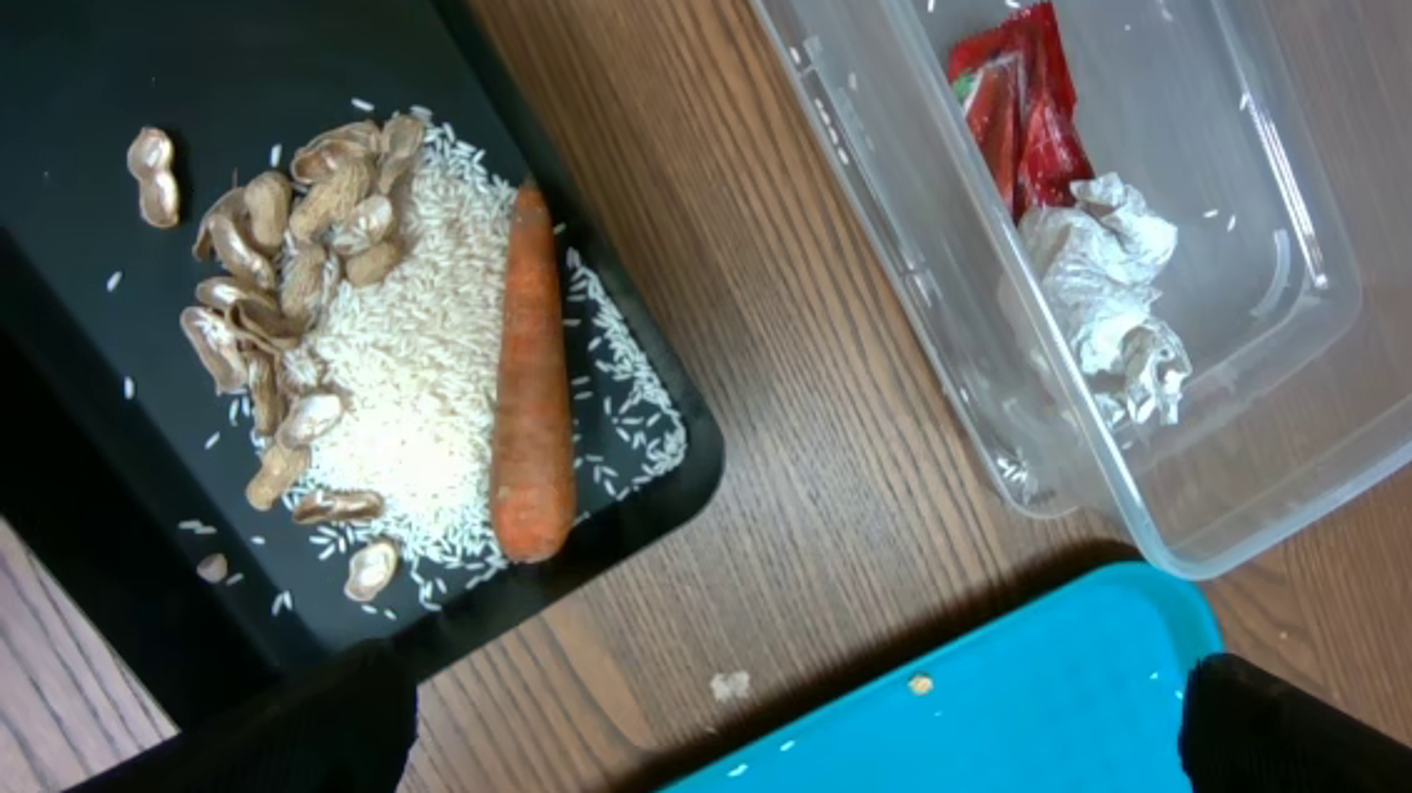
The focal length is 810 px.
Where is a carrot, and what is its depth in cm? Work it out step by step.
Position in the image: (530, 480)
Edge pixels: (532, 185), (532, 559)
Size in pixels = 559 - 185 = 374 px
Real size ~ 12.5 cm
Distance = focal length * real size / size in pixels = 810 * 12.5 / 374 = 27.1 cm
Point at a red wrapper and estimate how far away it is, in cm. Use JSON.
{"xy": [1006, 63], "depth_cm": 29.0}
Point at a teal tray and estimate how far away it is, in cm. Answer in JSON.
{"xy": [1024, 756], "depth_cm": 35.4}
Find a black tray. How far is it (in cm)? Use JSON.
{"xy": [208, 43], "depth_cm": 25.3}
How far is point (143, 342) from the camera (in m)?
0.259
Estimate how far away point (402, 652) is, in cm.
28.6
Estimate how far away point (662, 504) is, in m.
0.302
